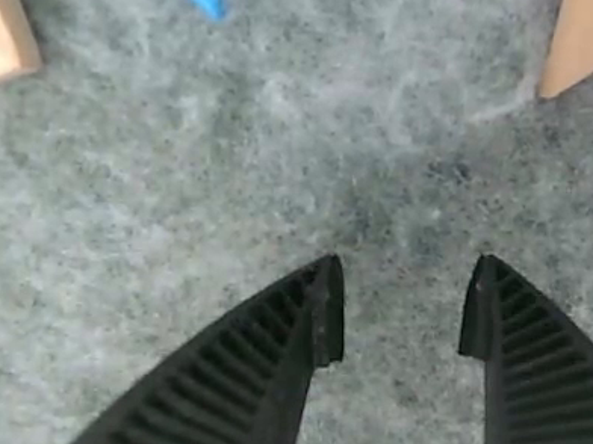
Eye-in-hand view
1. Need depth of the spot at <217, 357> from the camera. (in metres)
0.103 m
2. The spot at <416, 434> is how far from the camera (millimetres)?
144 mm
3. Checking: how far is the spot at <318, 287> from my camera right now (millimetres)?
116 mm
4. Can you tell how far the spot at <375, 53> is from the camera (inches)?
5.0 in
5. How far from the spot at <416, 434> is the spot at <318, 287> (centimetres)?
4.7 cm
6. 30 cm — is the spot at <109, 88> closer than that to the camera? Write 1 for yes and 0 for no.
1
